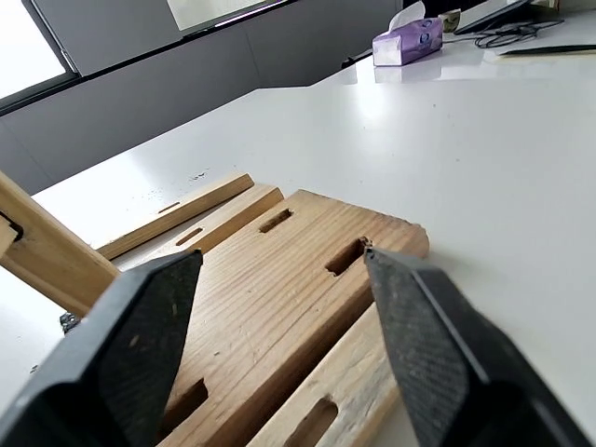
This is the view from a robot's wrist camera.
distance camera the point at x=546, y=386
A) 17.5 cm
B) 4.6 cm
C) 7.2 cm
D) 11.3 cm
B)
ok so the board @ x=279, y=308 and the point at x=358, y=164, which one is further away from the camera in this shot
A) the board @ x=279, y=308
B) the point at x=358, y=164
B)
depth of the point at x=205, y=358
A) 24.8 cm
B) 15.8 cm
B)
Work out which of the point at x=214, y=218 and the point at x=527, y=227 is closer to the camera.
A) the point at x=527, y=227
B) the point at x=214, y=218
A)
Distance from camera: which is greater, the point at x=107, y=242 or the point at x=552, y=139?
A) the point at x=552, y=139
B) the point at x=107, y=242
B)
